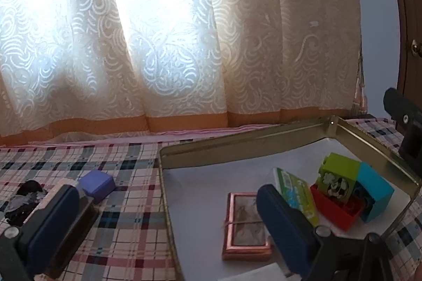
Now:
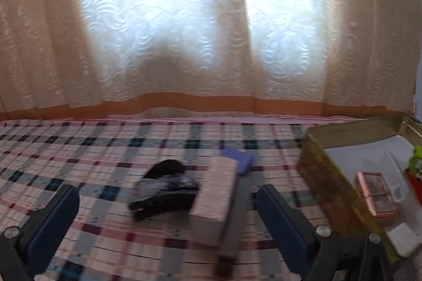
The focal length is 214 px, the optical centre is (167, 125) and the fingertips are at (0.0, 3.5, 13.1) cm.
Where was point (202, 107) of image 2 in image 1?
[100, 130]
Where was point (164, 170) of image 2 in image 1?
[29, 188]
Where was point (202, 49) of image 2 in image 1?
[88, 77]
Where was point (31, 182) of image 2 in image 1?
out of view
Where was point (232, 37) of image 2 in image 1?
[108, 62]
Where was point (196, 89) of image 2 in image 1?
[91, 114]
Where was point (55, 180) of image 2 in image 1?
out of view
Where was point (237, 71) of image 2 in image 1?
[120, 94]
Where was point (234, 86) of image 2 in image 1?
[121, 108]
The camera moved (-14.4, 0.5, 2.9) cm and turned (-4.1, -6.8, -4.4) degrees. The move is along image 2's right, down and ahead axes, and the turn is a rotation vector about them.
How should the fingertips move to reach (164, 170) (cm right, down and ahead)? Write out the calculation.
Match in image 1: (29, 188)
Lens distortion: too large to triangulate
Estimated depth ~ 20.7 cm
Right of the camera = (x - centre x) * depth / focal length = (164 - 167) * 20.7 / 214 = -0.3 cm
Down from the camera = (y - centre y) * depth / focal length = (170 - 125) * 20.7 / 214 = 4.4 cm
From the fingertips = (right, down, depth) - fingertips = (-0.3, 4.4, 20.7) - (0.0, 3.5, 13.1) = (-0.3, 0.9, 7.6) cm
Would the fingertips close on that exact spot? no
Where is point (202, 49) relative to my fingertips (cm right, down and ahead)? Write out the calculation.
Match in image 1: (88, 77)
Lens distortion: too large to triangulate
Estimated depth ~ 32.2 cm
Right of the camera ~ 5.7 cm
Down from the camera ~ -12.2 cm
From the fingertips = (right, down, depth) - fingertips = (5.7, -12.2, 32.2) - (0.0, 3.5, 13.1) = (5.7, -15.7, 19.1) cm
Would the fingertips close on that exact spot? no
